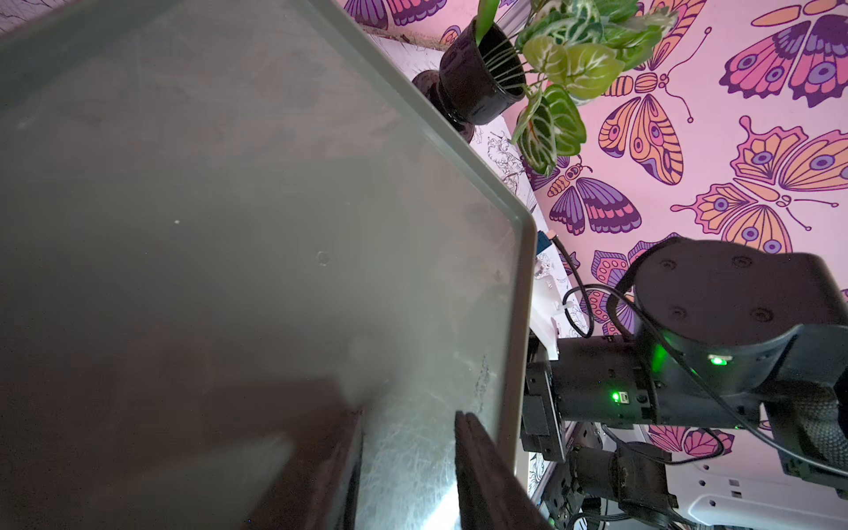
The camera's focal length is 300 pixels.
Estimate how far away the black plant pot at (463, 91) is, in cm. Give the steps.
Real size ≈ 8.6 cm
Edges: (449, 47), (505, 109)
Size in the image = √((505 − 449)² + (109 − 47)²) = 84 px
Distance = focal length × real size ÷ size in the image = 300 × 8.6 ÷ 84 = 30.7 cm
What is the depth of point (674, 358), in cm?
15.7
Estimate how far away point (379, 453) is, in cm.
10.1
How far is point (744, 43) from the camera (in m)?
0.452
